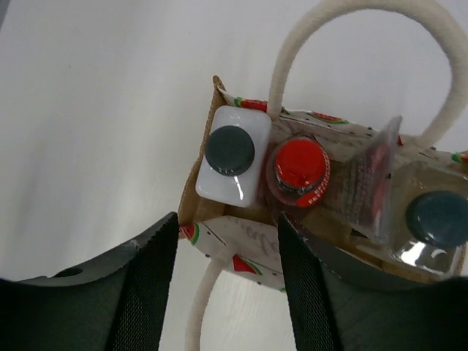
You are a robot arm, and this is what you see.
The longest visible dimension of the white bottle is 7.3 cm.
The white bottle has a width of 4.4 cm.
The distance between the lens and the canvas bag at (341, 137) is 24.0 cm.
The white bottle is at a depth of 19.4 cm.
